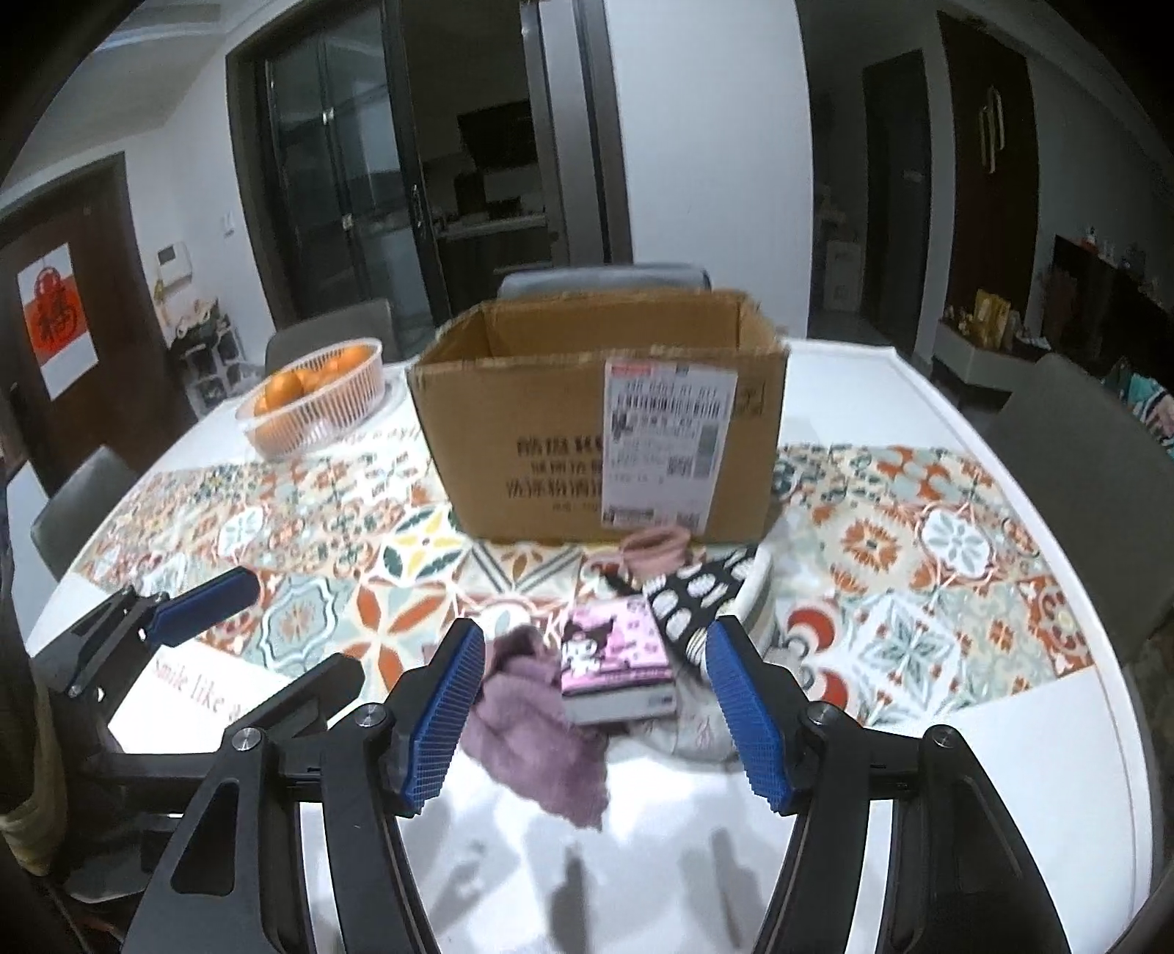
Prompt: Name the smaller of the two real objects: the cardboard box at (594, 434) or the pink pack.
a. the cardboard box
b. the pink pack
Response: b

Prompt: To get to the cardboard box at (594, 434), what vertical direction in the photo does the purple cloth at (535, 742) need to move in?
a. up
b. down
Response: a

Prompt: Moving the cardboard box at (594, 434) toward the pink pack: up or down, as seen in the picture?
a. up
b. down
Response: b

